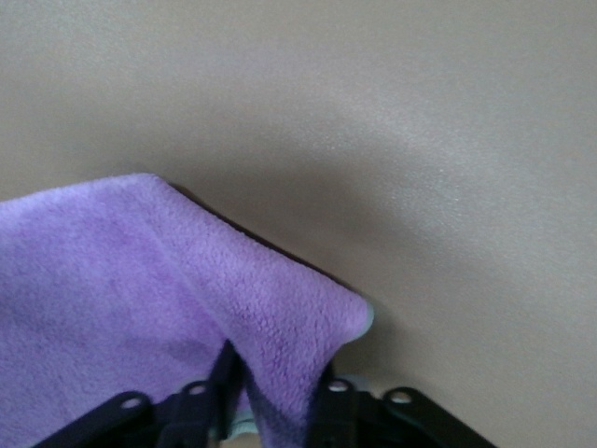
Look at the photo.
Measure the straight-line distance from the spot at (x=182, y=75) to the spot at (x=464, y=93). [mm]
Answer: My estimate is 111 mm.
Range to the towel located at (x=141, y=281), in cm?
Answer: Close to 14.1 cm.
